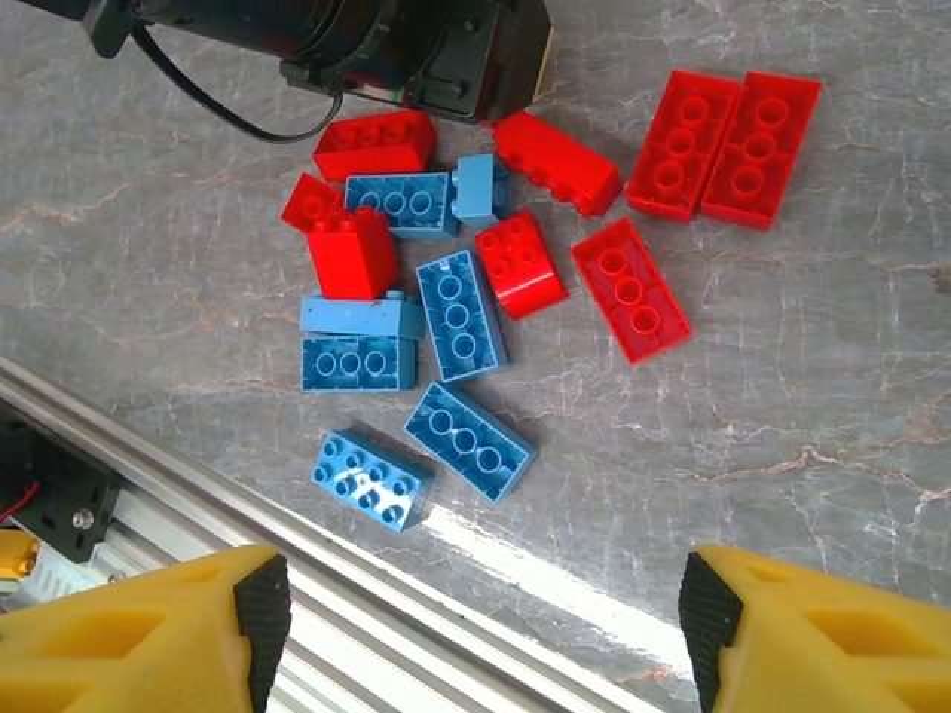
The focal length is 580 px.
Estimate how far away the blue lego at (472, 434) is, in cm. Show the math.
Real size ≈ 3.5 cm
Edge pixels: (448, 466), (489, 413)
Size in the image = √((489 − 448)² + (466 − 413)²) = 67 px
Distance from the camera = focal length × real size ÷ size in the image = 580 × 3.5 ÷ 67 = 30.3 cm
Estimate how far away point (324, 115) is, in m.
0.368
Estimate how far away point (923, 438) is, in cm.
24.8
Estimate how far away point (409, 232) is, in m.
0.319
